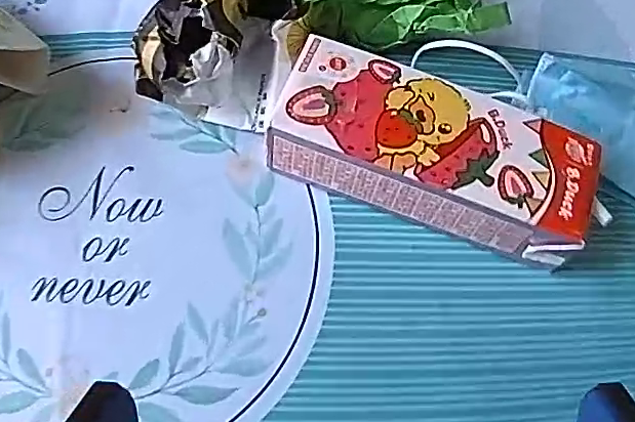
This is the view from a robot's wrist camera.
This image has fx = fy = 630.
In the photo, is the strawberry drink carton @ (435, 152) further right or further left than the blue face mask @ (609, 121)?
Left

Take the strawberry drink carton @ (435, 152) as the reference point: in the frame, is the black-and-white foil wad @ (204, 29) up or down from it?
Up

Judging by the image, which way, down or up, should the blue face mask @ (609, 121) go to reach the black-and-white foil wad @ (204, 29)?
Up

